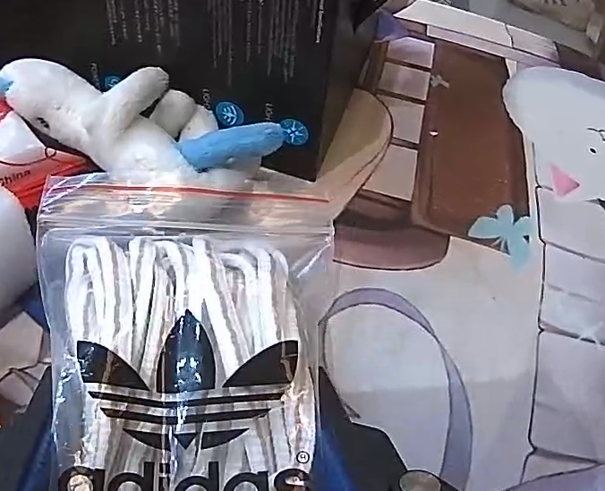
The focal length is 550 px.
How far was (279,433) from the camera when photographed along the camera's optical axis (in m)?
0.099

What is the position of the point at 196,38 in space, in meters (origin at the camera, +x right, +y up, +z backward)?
(-0.030, 0.063, -0.157)

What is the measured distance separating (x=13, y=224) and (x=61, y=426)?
0.055 metres

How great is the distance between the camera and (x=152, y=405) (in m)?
0.099

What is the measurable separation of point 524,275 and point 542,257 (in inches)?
0.51

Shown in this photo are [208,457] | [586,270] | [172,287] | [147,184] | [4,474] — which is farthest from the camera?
[586,270]

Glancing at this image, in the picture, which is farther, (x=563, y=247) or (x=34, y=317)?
(x=563, y=247)

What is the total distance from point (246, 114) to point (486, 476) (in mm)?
129

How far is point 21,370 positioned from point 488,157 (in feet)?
0.587

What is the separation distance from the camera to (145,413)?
0.098 meters

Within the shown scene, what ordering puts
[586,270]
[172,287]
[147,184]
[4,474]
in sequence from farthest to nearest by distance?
1. [586,270]
2. [147,184]
3. [172,287]
4. [4,474]

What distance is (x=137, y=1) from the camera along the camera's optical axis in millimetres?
152

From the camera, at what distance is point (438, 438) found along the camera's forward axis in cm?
13.1

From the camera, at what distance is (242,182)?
0.512 feet

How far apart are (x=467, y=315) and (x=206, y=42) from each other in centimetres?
11.2

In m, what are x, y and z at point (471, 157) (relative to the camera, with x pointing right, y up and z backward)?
(0.066, 0.033, -0.205)

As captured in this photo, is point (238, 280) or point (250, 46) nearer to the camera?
point (238, 280)

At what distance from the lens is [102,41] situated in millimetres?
167

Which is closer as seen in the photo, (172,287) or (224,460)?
(224,460)

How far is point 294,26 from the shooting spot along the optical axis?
0.146 meters

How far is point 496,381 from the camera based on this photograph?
14.4cm

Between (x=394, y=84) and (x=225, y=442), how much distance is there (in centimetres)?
18.0

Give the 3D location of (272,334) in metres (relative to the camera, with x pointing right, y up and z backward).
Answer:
(-0.006, -0.018, -0.114)
